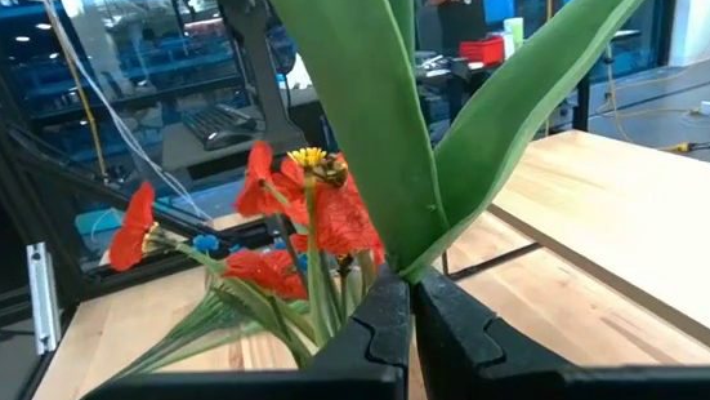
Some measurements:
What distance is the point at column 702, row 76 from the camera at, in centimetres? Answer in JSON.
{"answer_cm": 382.9}
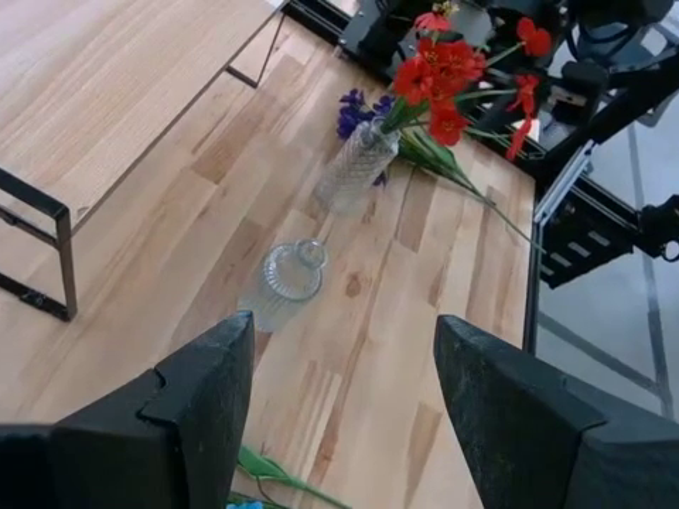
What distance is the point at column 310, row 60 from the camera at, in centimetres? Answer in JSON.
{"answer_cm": 71.0}
